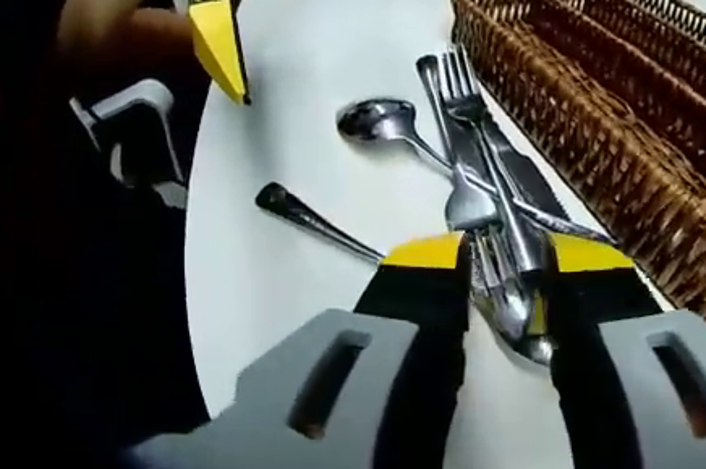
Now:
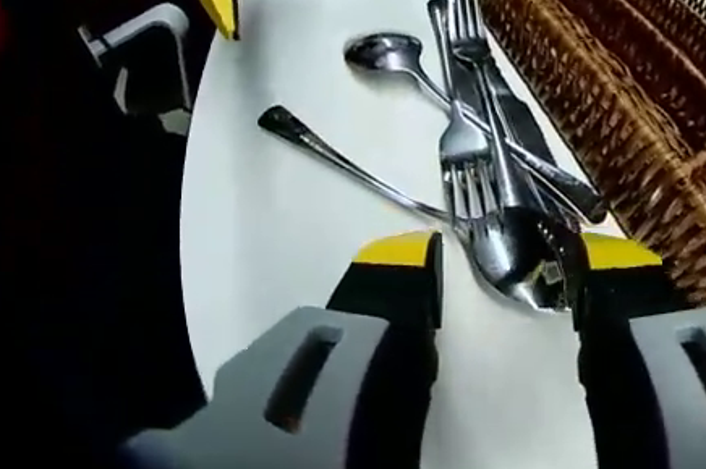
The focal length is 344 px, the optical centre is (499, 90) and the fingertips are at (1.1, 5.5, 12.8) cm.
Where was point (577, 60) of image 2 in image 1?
[578, 107]
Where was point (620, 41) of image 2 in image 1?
[617, 78]
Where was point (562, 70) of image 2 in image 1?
[564, 118]
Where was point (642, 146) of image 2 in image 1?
[657, 188]
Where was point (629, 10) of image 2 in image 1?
[622, 45]
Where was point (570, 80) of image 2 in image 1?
[574, 128]
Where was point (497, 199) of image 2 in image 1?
[513, 265]
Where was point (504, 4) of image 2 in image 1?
[495, 56]
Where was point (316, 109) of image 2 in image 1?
[312, 184]
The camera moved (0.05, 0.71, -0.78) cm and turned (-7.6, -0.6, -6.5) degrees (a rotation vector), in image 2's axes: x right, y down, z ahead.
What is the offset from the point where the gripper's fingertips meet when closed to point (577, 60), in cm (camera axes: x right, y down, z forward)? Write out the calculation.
Same point in image 1: (578, 107)
Lens distortion: too large to triangulate
Estimated depth ≈ 17.9 cm
Right of the camera = (x - centre x) × depth / focal length = (577 - 499) × 17.9 / 344 = 4.1 cm
Down from the camera = (y - centre y) × depth / focal length = (60 - 90) × 17.9 / 344 = -1.6 cm
From the fingertips = (right, down, depth) - fingertips = (4.1, -1.6, 17.9) - (1.1, 5.5, 12.8) = (3.0, -7.1, 5.1) cm
Between the fingers? no
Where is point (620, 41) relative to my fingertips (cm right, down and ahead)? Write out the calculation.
Same point in image 1: (617, 78)
Lens distortion: small
Without the rotation = (617, 78) rotated by (7.6, 0.6, 6.5) degrees = (626, 46)
Disparity in x = 626 - 620 = 6 px, too small to triangulate
Estimated depth ≈ 25.4 cm
Right of the camera ≈ 9.5 cm
Down from the camera ≈ -3.9 cm
From the fingertips = (right, down, depth) - fingertips = (9.5, -3.9, 25.4) - (1.1, 5.5, 12.8) = (8.4, -9.4, 12.6) cm
Between the fingers? no
